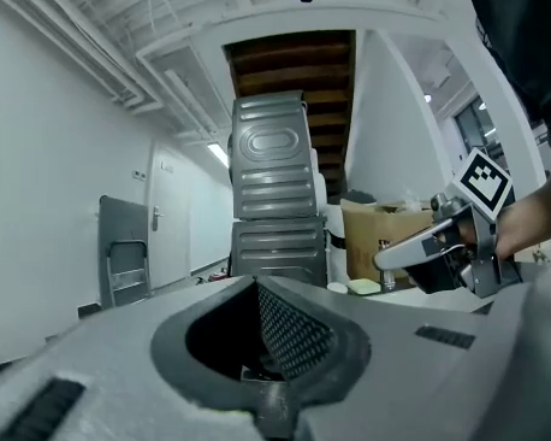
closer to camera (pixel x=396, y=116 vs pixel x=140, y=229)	Pixel x=396, y=116.
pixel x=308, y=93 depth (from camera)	6 feet.
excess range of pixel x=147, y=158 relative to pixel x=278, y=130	3 feet.
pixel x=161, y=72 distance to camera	4 feet.
